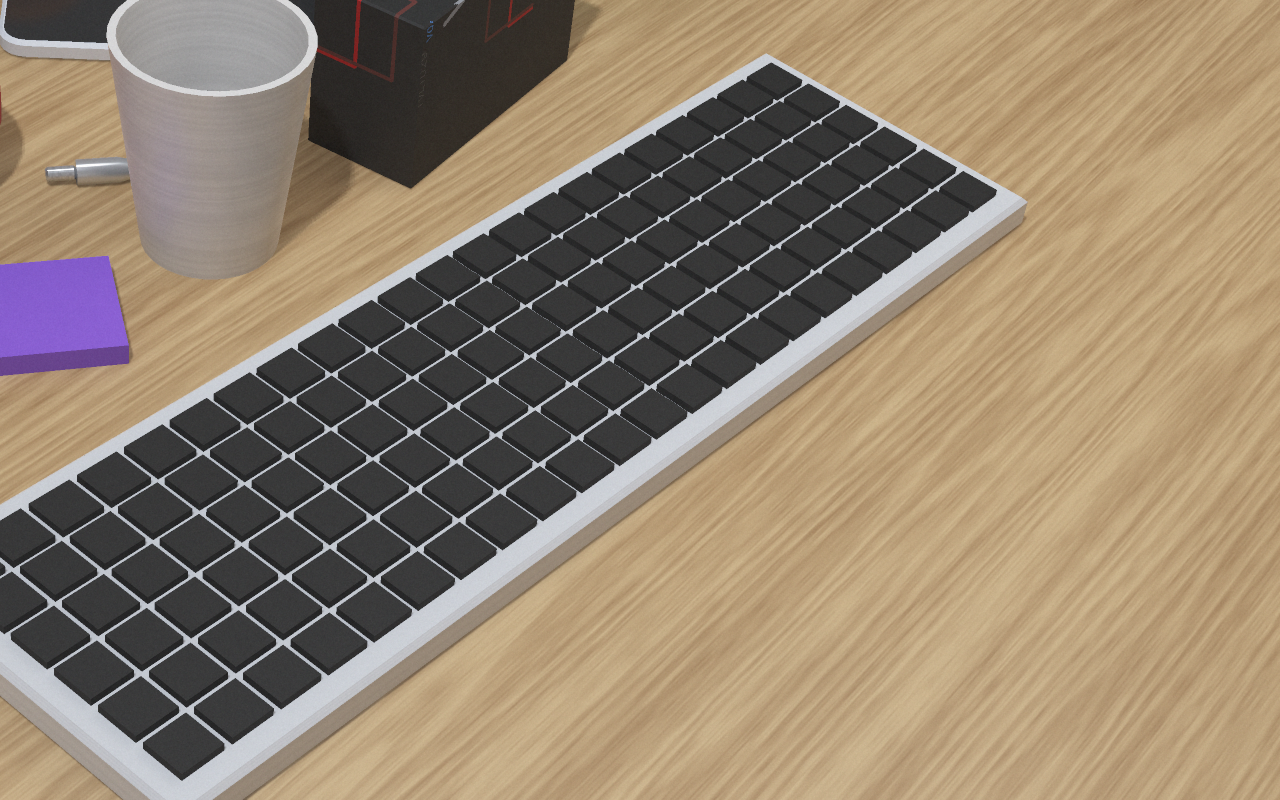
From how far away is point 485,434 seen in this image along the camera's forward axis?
2.641 ft

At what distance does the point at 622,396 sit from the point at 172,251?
0.558ft

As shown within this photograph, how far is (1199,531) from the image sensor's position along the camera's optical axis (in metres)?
0.84

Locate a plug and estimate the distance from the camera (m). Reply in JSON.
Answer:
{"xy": [91, 171], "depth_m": 0.897}

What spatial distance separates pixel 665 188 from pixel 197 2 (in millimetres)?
184

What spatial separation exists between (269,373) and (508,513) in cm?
9.9

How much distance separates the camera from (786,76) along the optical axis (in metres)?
0.99

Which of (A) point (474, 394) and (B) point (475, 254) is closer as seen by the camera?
(A) point (474, 394)

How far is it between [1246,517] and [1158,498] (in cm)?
3.1

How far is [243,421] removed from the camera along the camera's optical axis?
31.44 inches

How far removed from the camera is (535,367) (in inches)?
32.80

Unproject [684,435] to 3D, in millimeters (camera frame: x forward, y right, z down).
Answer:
(822, 15, 12)

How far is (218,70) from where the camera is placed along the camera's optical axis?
0.88 m

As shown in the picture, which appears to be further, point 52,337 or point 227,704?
point 52,337

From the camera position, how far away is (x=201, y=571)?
29.42 inches

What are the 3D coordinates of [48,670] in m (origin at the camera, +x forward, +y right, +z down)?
(0.710, -0.171, 0.078)

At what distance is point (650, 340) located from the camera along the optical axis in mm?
852

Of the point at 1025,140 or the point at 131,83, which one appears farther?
the point at 1025,140
